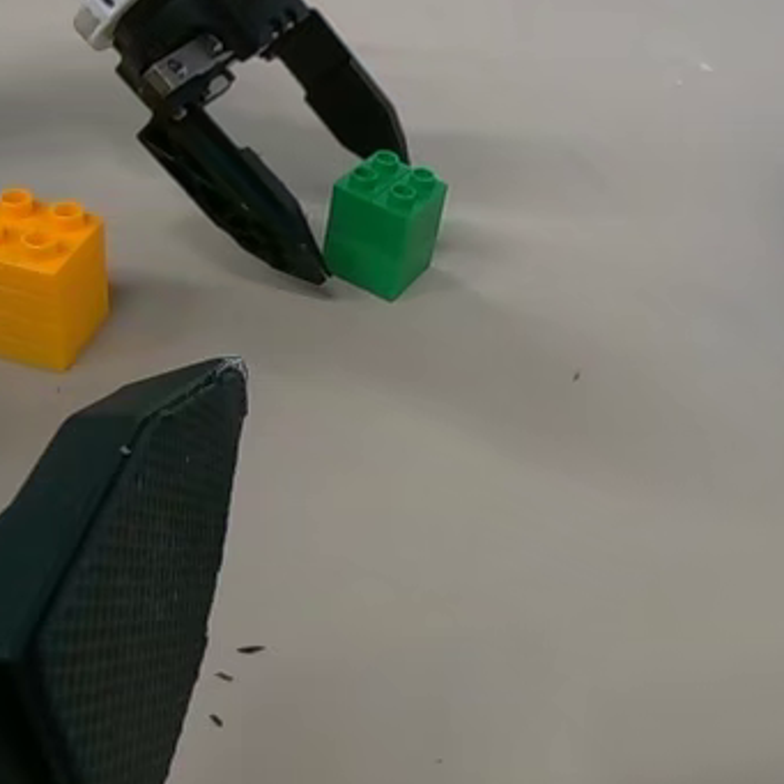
estimated width of the green cube seen at (385, 210) ... 4 cm.
shallower of the yellow-orange cube seen at (28, 265) and the green cube seen at (385, 210) ... The yellow-orange cube.
